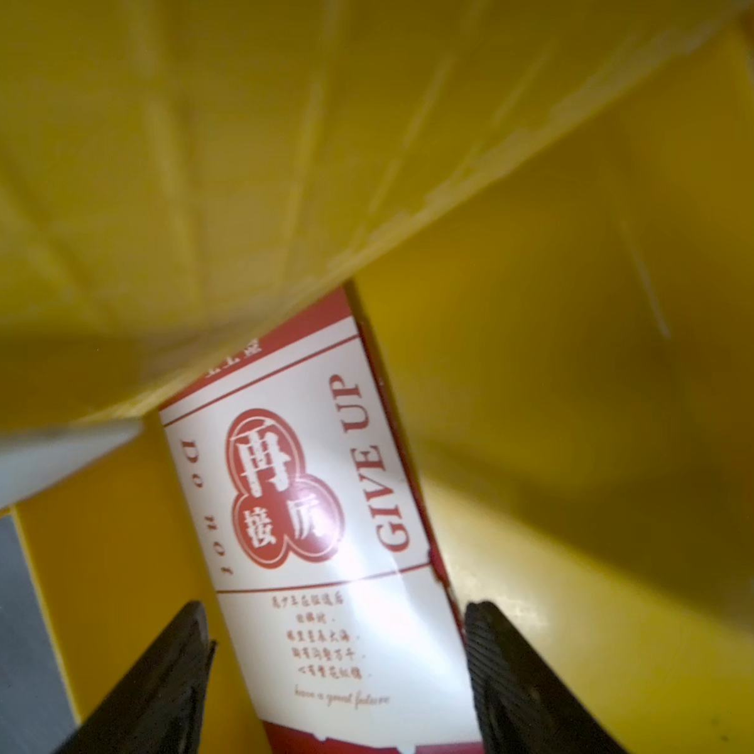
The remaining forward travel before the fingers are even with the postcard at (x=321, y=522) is 5.2 centimetres.
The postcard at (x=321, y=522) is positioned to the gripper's left.
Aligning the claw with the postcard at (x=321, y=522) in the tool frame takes 1.1 centimetres to the left and 2.3 centimetres down.
